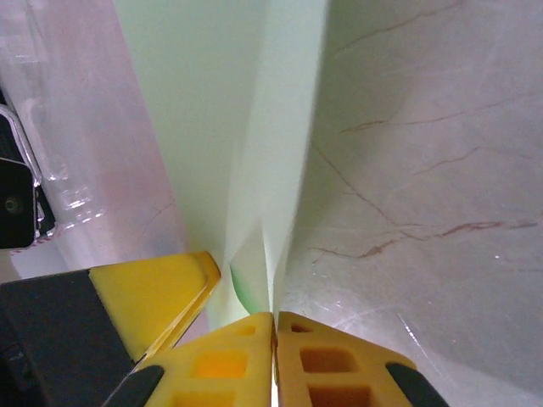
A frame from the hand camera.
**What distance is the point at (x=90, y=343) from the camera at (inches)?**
About 4.2 inches from the camera.

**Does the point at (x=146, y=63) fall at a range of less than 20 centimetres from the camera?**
yes

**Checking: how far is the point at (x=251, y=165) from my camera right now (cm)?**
Approximately 10.7 centimetres.

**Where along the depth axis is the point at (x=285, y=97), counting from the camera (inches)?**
The point at (x=285, y=97) sits about 3.4 inches away.

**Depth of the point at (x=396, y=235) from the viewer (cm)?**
Its depth is about 7.8 centimetres.

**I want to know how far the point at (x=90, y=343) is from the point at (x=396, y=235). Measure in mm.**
They're about 101 millimetres apart.

